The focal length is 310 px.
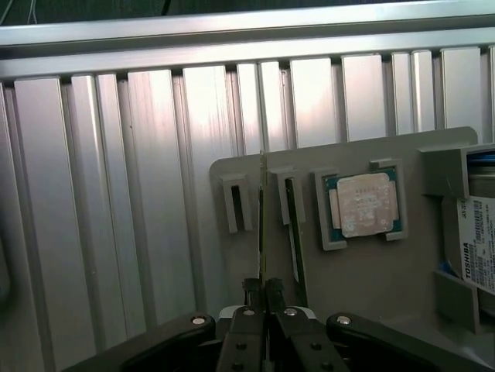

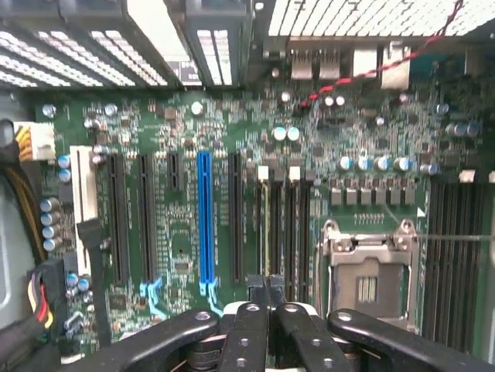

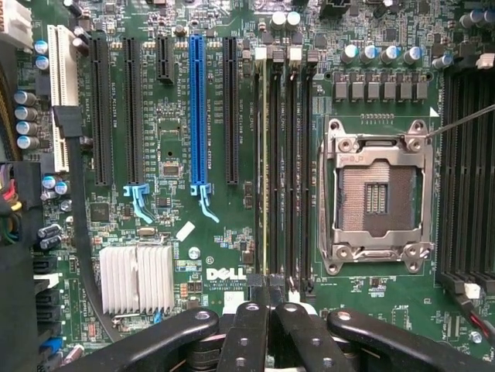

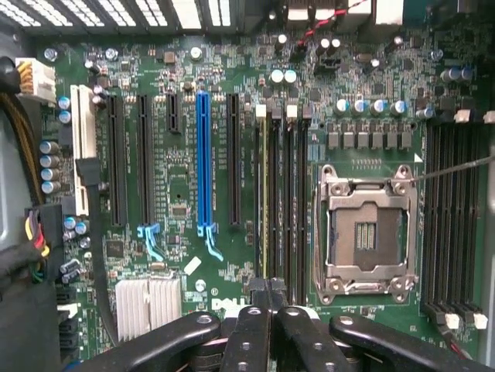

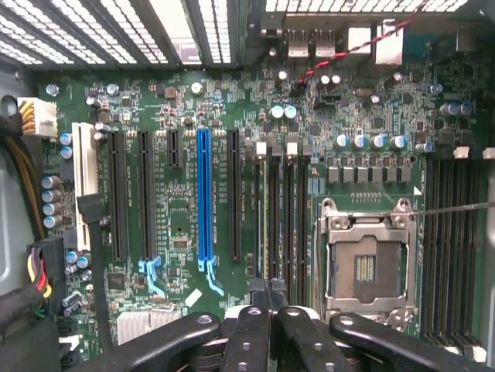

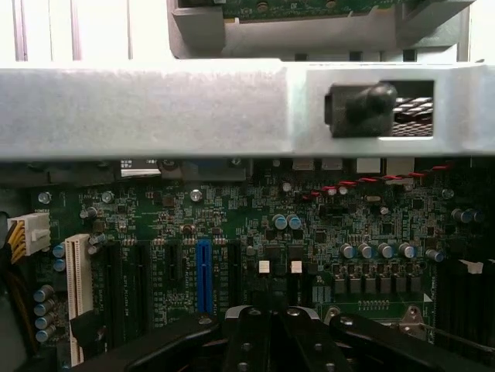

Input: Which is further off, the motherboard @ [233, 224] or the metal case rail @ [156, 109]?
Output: The motherboard.
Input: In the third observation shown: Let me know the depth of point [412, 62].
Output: 19.3 cm.
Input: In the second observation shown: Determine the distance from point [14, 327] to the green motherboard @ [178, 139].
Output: 14.2 cm.
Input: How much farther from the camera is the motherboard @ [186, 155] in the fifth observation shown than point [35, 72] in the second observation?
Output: 5.3 cm.
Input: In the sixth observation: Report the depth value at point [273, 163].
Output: 19.4 cm.
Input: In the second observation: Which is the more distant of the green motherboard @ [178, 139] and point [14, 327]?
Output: The green motherboard @ [178, 139].
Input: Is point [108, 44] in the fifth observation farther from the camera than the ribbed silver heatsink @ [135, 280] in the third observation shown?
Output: No.
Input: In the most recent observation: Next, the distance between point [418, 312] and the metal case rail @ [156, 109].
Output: 23.4 cm.
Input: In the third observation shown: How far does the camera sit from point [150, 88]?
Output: 19.6 cm.
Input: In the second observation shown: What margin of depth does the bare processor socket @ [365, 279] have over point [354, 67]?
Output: 4.0 cm.
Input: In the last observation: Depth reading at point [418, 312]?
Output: 21.2 cm.
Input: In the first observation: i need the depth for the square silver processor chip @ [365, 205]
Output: 21.4 cm.
